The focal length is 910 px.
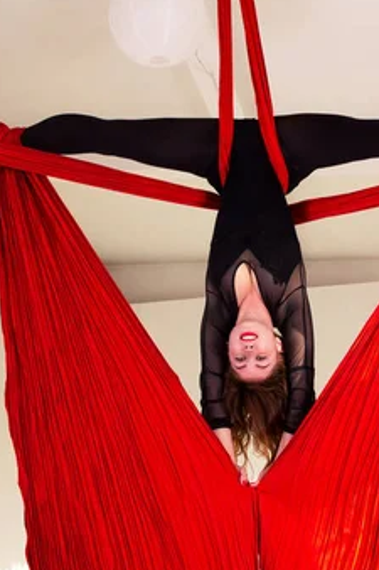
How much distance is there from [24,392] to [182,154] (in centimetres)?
44

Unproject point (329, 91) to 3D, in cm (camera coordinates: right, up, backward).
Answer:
(57, 78, -371)

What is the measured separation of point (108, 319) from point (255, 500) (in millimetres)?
355

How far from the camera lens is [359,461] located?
1290mm

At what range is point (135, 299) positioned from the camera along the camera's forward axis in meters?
6.54

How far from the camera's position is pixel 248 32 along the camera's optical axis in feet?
4.54

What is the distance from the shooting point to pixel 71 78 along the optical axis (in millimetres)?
3571

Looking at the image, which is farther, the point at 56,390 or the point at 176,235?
the point at 176,235

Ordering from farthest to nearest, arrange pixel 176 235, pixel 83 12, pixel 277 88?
pixel 176 235 > pixel 277 88 > pixel 83 12

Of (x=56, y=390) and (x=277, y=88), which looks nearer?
(x=56, y=390)

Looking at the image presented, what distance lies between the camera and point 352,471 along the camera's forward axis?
129cm

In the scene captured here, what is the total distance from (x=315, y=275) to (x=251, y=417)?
5012 millimetres

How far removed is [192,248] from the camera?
6.19 meters

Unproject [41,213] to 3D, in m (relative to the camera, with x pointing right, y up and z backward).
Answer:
(-0.24, 0.11, -1.48)

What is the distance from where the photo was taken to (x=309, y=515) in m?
1.27

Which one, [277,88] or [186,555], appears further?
[277,88]

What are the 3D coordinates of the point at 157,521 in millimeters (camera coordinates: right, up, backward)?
(-46, -340, -1299)

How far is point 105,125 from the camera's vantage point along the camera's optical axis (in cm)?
142

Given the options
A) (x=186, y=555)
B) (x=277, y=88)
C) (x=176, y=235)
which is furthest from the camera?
(x=176, y=235)

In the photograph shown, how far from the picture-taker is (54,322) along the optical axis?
1.42 meters

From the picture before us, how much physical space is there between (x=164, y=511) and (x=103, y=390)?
0.20 meters

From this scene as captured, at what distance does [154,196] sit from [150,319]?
4.90 m

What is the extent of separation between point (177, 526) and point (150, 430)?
14 cm
